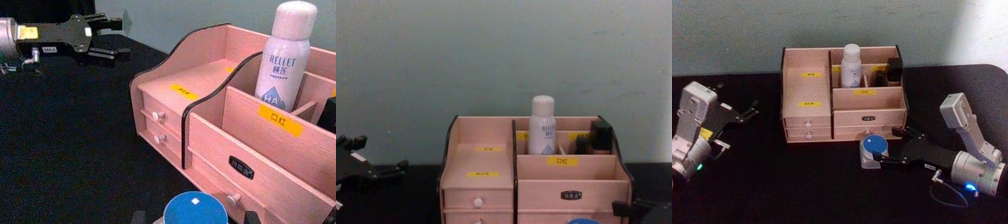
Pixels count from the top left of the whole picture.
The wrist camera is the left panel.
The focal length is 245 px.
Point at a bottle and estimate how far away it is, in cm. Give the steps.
Pixel: (287, 57)
Endpoints: (264, 47), (307, 60)
Size in the image = sqrt((307 - 264)^2 + (60 - 47)^2) = 45 px
True size: about 4.2 cm
Distance = focal length * true size / size in the image = 245 * 4.2 / 45 = 22.9 cm
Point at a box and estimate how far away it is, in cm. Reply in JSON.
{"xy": [266, 161], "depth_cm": 20.5}
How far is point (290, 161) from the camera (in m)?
0.252
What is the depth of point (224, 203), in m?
0.274
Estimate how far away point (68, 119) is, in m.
0.419
